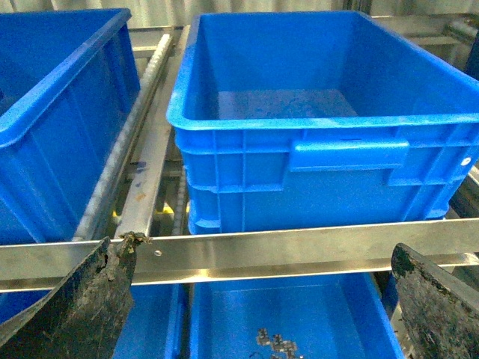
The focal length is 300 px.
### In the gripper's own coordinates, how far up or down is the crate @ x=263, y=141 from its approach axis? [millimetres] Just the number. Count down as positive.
35

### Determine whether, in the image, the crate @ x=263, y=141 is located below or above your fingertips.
Above

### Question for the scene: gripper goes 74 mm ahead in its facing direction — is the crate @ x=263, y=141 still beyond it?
Yes

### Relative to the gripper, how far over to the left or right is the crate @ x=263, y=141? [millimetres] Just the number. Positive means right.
14

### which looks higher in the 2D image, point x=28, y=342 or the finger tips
The finger tips

